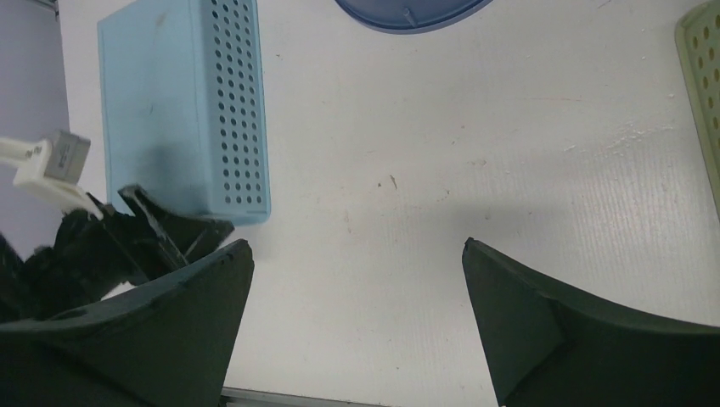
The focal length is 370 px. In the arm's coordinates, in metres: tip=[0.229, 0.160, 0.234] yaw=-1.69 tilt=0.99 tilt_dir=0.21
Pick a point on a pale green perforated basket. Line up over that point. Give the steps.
Pale green perforated basket: pixel (698, 25)
Where the gripper would land: (466, 231)
Gap right in the picture: about 0.168 m
Gap up in the picture: about 0.147 m
Picture right, in the arm's axes = (cos(yaw), sin(yaw)) = (cos(-1.69), sin(-1.69)) = (-0.119, -0.993)
Picture up, in the arm's axes = (-sin(yaw), cos(yaw)) = (0.993, -0.119)
Move = gap right * picture right + gap up * picture up = 0.168 * (-0.119, -0.993) + 0.147 * (0.993, -0.119) = (0.126, -0.184) m
New position = tip + move = (0.229, 0.160) + (0.126, -0.184) = (0.355, -0.024) m
Distance to move = sqrt(0.126^2 + (-0.184)^2) = 0.223 m
Already lined up (within 0.02 m)? 0.223 >= 0.02, so no
